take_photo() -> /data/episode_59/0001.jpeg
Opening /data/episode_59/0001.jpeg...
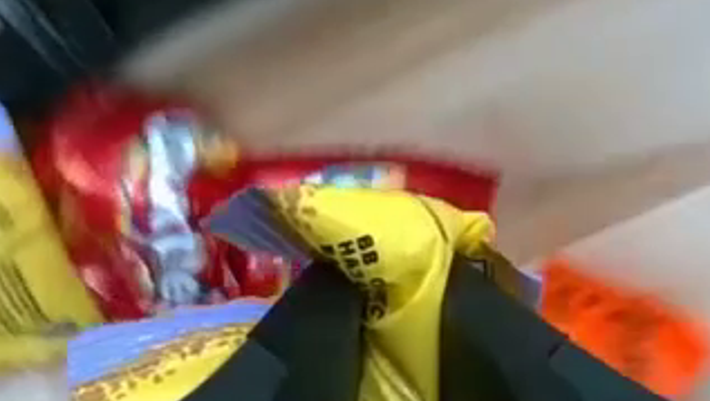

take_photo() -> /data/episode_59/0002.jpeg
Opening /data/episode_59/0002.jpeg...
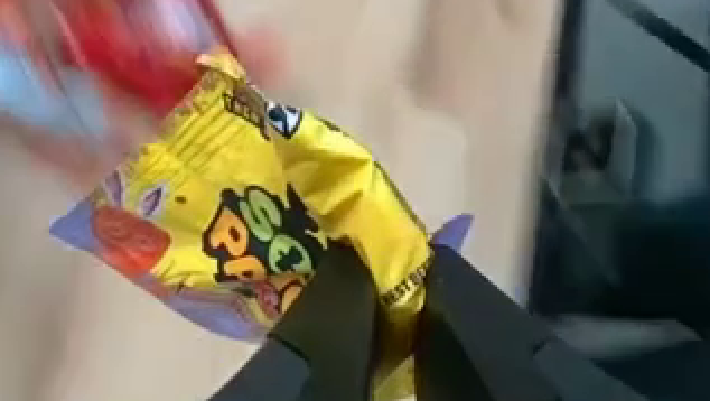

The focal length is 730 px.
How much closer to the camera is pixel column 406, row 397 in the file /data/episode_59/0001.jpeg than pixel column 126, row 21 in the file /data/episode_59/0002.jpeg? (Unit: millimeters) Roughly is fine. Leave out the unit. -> 171
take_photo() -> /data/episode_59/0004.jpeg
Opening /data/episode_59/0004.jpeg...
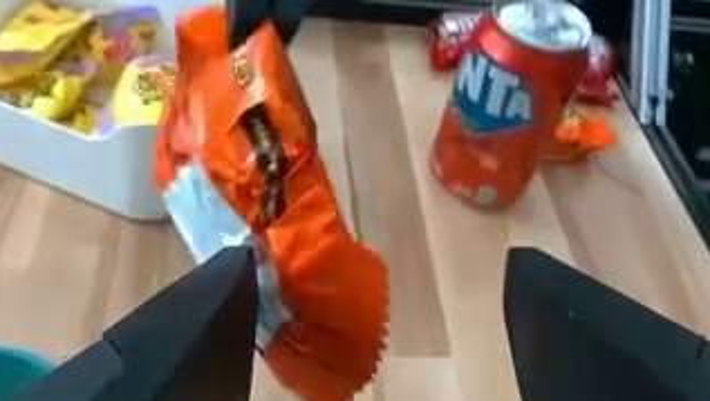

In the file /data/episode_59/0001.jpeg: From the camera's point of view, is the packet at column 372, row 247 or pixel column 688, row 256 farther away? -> pixel column 688, row 256
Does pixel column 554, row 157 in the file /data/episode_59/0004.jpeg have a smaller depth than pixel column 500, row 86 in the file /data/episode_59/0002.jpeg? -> no
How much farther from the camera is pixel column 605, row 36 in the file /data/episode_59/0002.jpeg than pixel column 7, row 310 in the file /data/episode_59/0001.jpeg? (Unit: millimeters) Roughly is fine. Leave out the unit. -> 1656
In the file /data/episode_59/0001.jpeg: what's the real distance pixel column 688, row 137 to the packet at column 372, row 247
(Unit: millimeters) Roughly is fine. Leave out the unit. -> 125
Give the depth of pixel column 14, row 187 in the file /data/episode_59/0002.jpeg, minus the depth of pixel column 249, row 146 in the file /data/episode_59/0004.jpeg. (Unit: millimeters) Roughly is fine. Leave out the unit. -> 140
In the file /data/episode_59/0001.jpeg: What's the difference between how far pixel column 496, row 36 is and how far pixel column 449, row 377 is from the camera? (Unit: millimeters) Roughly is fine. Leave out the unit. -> 94
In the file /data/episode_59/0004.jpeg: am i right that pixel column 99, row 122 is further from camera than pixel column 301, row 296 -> yes
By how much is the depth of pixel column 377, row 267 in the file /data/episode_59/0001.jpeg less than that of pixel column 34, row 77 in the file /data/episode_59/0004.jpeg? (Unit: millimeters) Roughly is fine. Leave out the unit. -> 348
